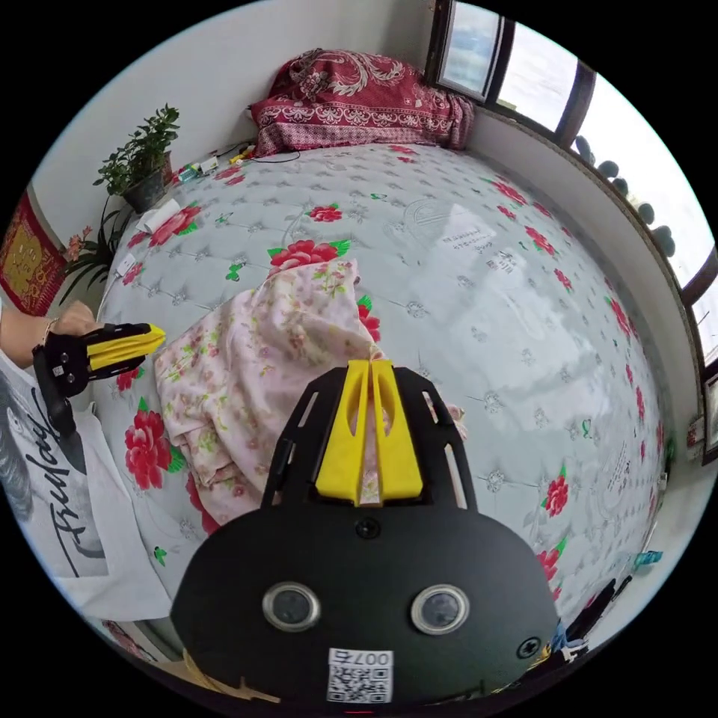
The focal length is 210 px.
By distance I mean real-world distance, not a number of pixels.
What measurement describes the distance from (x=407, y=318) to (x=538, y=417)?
27.6 centimetres

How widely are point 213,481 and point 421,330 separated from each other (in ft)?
1.108

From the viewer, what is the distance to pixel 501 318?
32.7 cm

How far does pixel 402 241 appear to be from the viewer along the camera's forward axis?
0.373 m

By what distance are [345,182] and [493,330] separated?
1.808 ft

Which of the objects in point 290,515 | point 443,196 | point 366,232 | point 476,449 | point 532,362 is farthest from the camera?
point 443,196

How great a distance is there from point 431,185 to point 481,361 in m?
0.610

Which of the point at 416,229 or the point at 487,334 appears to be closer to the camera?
the point at 487,334

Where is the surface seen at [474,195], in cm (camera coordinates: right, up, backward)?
(39.9, 59.4, -51.7)

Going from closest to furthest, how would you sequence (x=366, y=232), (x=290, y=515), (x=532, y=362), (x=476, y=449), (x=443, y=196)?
(x=290, y=515)
(x=476, y=449)
(x=532, y=362)
(x=366, y=232)
(x=443, y=196)

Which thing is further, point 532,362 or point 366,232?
point 366,232

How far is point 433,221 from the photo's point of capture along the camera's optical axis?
41.5 cm

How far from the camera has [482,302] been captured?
33.5cm

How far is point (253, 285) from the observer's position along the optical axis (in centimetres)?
31.3

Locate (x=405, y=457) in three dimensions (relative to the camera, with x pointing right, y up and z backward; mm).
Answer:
(16, -31, -67)

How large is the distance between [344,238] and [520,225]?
63.7cm

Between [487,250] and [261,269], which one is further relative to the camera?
[487,250]

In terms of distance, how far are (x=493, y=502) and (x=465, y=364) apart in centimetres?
20.7

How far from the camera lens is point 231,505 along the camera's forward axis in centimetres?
17.5

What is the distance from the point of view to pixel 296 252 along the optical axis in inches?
13.55

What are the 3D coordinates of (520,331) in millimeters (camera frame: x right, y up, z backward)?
(303, 65, -322)

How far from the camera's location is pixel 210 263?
0.329 m

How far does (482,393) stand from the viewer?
27.5 cm
